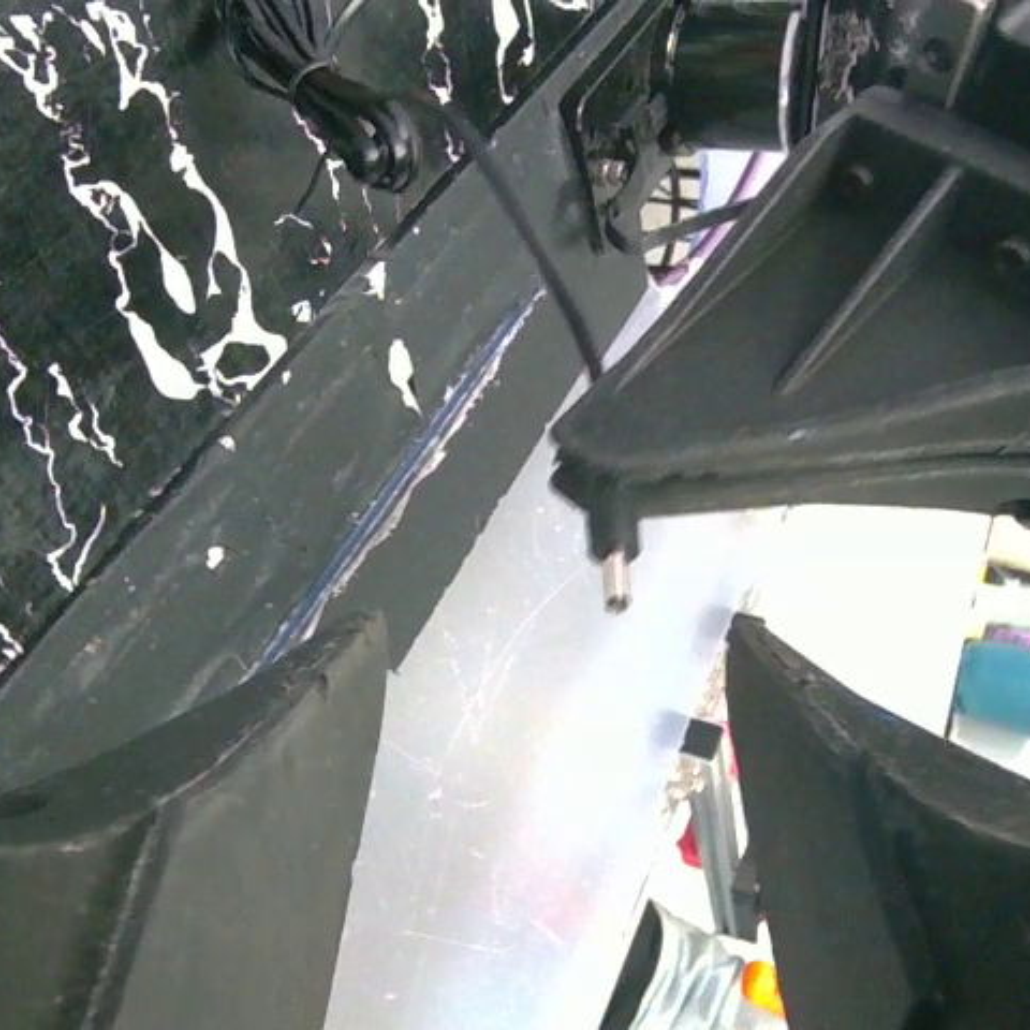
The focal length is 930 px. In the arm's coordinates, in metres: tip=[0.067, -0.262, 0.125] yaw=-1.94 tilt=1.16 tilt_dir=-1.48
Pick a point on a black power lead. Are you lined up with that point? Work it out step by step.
Black power lead: pixel (288, 80)
Where the gripper would land if lowered straight down: (54, 499)
Gap right in the picture ≈ 0.086 m
Gap up in the picture ≈ 0.079 m
Picture right, in the arm's axes = (cos(yaw), sin(yaw)) = (cos(-1.94), sin(-1.94)) = (-0.361, -0.933)
Picture up, in the arm's axes = (-sin(yaw), cos(yaw)) = (0.933, -0.361)
Move = gap right * picture right + gap up * picture up = 0.086 * (-0.361, -0.933) + 0.079 * (0.933, -0.361) = (0.043, -0.109) m
Target = tip + move = (0.067, -0.262) + (0.043, -0.109) = (0.110, -0.371) m
Length of the move = sqrt(0.043^2 + (-0.109)^2) = 0.117 m
Lined up (within 0.02 m)? 0.117 >= 0.02, so no
